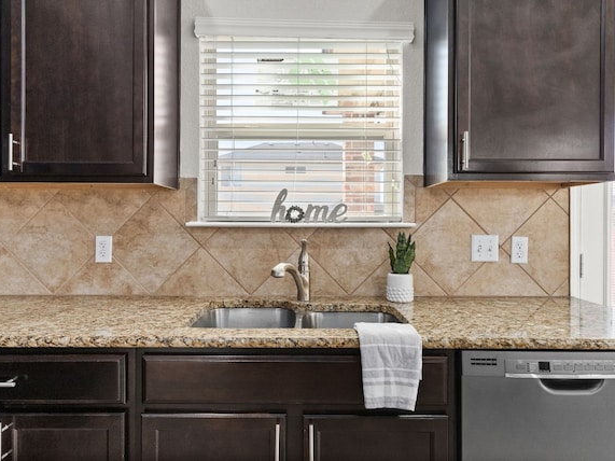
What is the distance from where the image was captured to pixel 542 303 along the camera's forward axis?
1.92 metres

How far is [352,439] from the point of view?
1347mm

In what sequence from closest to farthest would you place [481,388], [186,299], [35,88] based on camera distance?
[481,388]
[35,88]
[186,299]

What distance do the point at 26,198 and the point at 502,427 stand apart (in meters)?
2.05

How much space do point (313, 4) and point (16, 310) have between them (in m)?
1.72

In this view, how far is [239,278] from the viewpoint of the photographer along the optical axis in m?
2.06

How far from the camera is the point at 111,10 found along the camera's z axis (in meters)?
1.66

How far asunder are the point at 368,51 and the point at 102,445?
181cm

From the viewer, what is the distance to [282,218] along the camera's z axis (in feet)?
6.64

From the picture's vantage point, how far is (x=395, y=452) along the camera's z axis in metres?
1.35

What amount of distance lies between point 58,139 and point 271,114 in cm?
86

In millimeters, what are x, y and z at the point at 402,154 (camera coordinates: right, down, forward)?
(422, -338, 2081)

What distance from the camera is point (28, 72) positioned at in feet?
5.42

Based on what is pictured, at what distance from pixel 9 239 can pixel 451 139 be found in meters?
1.90

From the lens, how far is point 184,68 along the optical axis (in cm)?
205

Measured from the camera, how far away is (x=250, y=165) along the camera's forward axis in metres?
2.08

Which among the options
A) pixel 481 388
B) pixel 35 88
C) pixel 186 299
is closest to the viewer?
pixel 481 388

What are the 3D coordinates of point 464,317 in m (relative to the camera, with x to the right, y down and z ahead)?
(0.54, 0.30, 1.62)

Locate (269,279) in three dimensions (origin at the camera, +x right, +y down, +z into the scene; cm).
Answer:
(-17, 22, 207)

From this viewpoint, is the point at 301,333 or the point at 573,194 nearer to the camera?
the point at 301,333

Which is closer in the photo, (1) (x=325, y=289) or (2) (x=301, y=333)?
(2) (x=301, y=333)

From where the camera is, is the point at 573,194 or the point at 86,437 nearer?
the point at 86,437

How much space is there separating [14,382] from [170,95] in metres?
1.19
